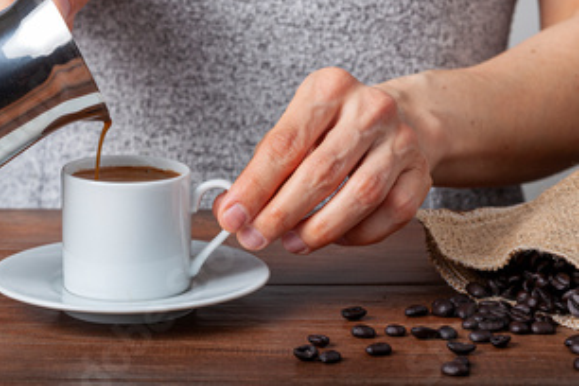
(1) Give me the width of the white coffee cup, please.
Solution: 6.6 centimetres
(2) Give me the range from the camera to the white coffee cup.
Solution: 71.1 centimetres
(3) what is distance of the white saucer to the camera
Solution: 71.3 centimetres
